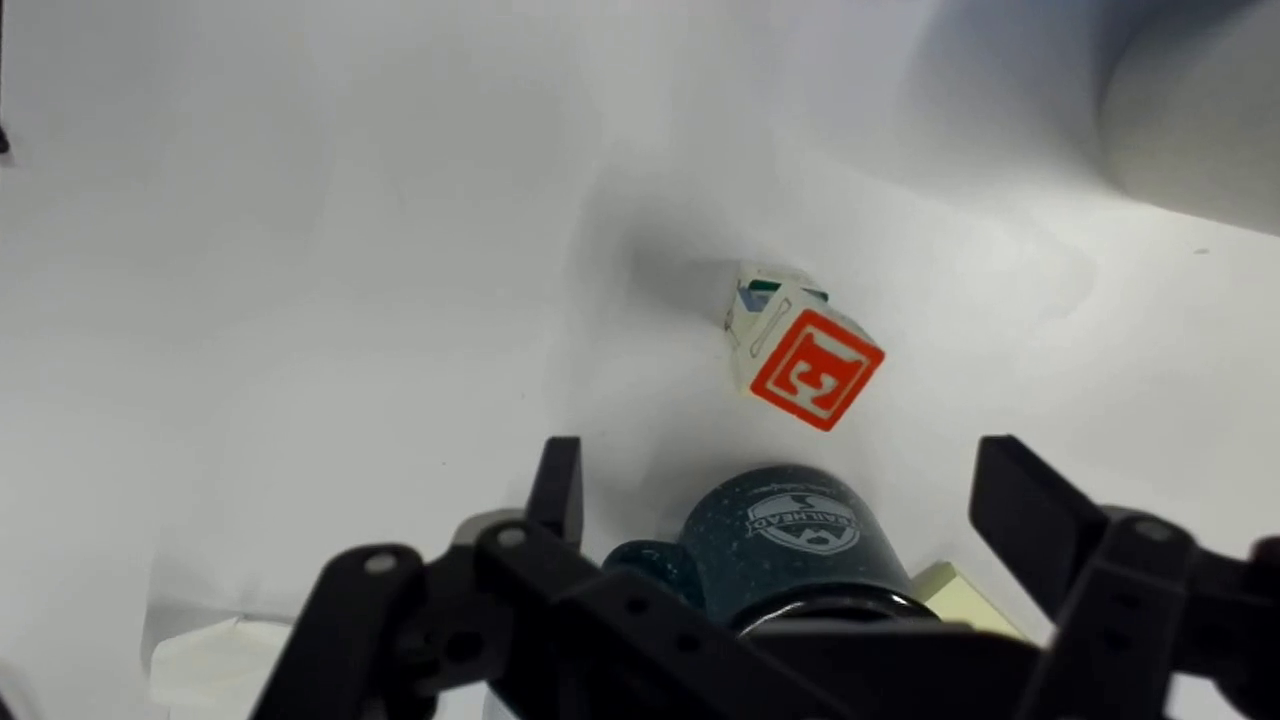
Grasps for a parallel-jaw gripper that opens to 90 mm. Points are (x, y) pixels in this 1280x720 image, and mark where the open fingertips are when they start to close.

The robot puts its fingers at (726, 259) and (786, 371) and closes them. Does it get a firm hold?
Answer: No

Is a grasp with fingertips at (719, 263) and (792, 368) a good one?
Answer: No

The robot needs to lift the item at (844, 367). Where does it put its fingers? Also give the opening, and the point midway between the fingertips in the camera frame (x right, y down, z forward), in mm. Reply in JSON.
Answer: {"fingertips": [[727, 414], [865, 254]], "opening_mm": 69, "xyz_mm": [49, -9, 241]}

